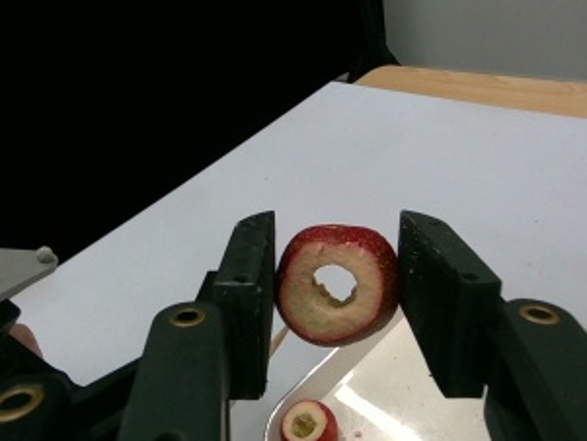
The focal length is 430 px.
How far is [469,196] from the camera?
341 mm

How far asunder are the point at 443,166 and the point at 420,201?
0.050 m

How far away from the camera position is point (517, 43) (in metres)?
1.360

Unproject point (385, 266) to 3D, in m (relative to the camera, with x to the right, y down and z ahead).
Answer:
(0.018, 0.009, 0.083)

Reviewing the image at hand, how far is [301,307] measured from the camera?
84mm

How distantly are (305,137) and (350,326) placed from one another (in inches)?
17.56

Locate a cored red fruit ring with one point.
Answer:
[338, 283]

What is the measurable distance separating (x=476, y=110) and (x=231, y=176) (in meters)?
0.277

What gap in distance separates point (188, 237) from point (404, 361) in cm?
26.0

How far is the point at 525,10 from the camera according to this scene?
1291 mm

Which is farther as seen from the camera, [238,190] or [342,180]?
[238,190]

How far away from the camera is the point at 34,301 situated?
436 millimetres

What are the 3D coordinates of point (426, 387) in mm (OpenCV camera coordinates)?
(74, 93, 236)

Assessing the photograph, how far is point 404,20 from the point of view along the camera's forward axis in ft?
5.204

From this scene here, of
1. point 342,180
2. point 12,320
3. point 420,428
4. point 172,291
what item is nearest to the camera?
point 12,320

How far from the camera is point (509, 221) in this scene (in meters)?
0.307

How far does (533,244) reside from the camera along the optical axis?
285 millimetres

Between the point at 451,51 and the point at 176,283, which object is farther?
the point at 451,51
